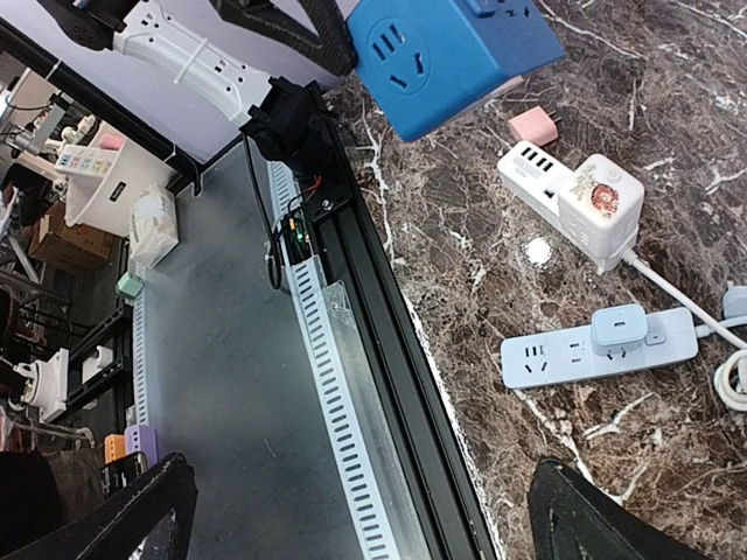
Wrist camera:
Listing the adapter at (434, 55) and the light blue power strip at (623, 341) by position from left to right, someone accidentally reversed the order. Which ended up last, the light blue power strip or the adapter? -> The adapter.
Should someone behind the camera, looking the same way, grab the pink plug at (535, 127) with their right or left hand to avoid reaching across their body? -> Right.
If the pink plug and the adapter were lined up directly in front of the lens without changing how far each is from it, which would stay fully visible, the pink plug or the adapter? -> The adapter.
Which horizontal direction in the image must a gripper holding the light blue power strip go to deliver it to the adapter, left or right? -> Left.
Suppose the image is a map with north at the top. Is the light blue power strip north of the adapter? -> No.
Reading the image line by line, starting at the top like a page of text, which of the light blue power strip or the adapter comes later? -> The light blue power strip.
